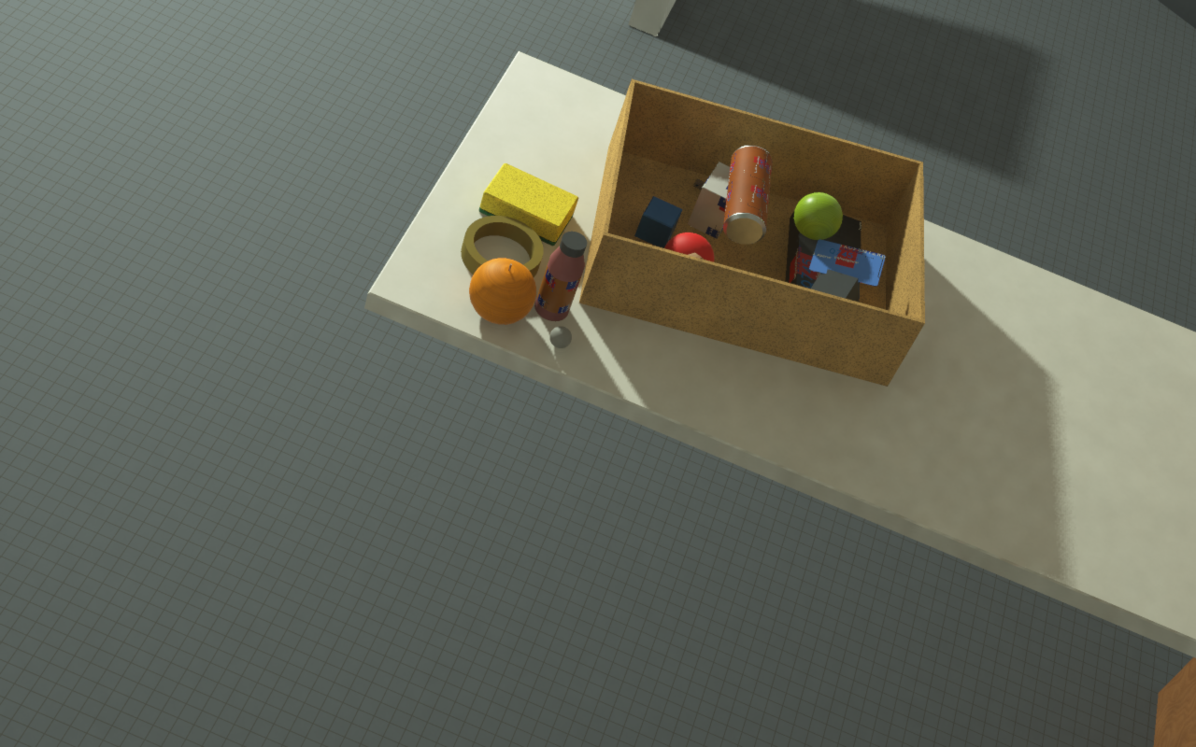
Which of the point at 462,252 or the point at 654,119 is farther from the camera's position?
the point at 654,119

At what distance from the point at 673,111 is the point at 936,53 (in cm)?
192.5

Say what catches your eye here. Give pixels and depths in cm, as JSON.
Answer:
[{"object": "ball", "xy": [561, 337], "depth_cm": 196.1}, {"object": "sponge", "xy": [529, 202], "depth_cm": 208.0}]

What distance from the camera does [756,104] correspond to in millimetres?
3624

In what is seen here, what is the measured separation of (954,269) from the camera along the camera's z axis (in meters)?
2.254

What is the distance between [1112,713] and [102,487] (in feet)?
5.549

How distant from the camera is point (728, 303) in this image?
2006mm

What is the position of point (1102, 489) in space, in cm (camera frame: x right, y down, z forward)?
(62.2, 14.4, 205.4)

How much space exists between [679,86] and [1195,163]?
1263 mm

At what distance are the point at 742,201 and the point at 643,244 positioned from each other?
169mm

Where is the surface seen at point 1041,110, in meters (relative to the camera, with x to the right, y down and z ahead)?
(1.033, -0.613, 3.878)

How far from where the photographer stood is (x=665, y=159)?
223.6 cm

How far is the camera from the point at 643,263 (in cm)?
197.5

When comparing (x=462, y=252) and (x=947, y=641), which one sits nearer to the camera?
(x=462, y=252)

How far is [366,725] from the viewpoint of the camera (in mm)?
2436

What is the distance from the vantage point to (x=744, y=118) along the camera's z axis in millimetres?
2169

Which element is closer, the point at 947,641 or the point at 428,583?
the point at 428,583

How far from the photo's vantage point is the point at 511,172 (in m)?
2.107
